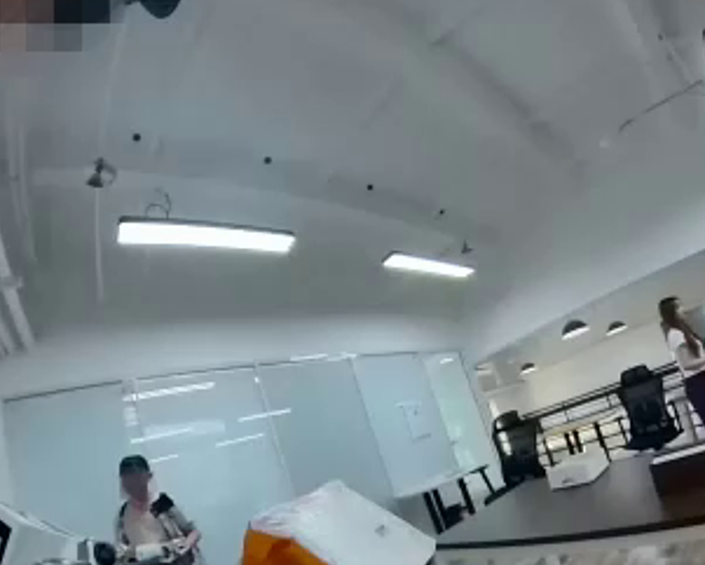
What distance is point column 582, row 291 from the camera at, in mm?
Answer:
about 3901 millimeters
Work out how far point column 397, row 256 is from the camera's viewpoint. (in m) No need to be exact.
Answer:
about 3.42 meters
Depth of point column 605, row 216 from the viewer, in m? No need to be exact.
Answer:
about 3.81 meters
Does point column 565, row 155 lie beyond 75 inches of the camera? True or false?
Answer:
true
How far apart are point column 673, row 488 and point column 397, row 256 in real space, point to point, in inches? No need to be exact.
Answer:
about 118 inches
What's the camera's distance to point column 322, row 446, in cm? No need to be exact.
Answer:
about 332 centimeters
